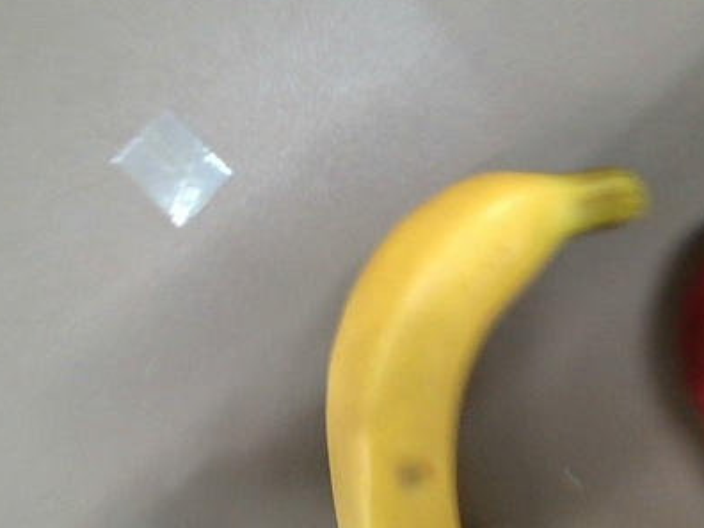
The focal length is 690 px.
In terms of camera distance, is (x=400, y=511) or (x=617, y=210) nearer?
(x=400, y=511)

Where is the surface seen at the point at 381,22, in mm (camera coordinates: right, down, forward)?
(9, -73, 212)

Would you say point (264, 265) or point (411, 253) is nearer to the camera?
point (411, 253)

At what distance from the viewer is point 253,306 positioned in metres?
0.219

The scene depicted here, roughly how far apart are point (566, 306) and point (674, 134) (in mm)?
63

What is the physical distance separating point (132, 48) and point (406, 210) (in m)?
0.096

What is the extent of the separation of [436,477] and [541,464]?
0.191 feet

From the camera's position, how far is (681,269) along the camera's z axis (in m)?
0.222

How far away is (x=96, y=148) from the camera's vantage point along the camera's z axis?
0.697 feet

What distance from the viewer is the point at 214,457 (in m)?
0.222

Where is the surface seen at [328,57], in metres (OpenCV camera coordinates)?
(-0.007, -0.062, 0.213)

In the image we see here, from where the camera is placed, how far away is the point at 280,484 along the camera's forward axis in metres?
0.224

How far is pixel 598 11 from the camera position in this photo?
214 millimetres

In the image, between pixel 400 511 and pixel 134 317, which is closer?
pixel 400 511

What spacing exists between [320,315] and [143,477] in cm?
7.9

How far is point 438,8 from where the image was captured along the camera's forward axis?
213 millimetres

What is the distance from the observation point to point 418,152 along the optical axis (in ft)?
0.710

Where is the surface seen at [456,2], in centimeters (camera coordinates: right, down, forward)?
(3.1, -7.9, 21.3)

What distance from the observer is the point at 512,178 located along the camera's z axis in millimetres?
196

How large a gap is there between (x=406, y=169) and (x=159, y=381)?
10.3 centimetres

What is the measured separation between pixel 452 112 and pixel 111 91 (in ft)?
0.341
